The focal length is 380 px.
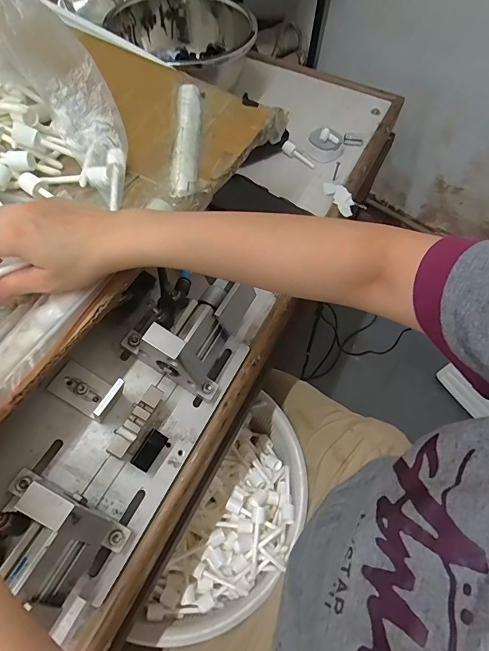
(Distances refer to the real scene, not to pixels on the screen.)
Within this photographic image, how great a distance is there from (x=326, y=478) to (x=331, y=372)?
1.558 feet

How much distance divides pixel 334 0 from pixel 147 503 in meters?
1.68

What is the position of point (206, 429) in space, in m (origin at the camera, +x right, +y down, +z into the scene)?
(-0.040, 0.110, 0.408)

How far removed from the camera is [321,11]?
126.0 cm

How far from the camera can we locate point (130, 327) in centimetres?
41.4

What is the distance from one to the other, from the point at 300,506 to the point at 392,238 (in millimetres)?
402

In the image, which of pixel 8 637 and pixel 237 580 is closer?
pixel 8 637

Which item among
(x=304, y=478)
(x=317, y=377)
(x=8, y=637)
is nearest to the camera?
(x=8, y=637)

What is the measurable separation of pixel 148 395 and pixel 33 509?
0.15 meters

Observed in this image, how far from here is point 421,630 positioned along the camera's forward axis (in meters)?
0.21

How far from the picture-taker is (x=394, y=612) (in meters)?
0.22

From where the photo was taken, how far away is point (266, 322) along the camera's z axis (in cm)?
48.7

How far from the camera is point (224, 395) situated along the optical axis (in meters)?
0.42

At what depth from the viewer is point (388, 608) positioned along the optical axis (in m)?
0.23

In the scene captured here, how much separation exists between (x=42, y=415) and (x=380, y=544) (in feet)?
1.00

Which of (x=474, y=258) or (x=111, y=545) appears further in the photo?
(x=111, y=545)

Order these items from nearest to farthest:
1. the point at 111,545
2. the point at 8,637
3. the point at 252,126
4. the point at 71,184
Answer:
1. the point at 8,637
2. the point at 111,545
3. the point at 71,184
4. the point at 252,126

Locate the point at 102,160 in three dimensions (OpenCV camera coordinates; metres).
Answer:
(-0.143, -0.166, 0.385)

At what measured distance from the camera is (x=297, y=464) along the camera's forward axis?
570mm

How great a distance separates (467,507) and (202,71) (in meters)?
0.72

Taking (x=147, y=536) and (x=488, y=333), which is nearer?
(x=488, y=333)

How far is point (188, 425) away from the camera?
0.40 meters

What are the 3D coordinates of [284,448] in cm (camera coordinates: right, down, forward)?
(6.2, 19.0, 59.2)
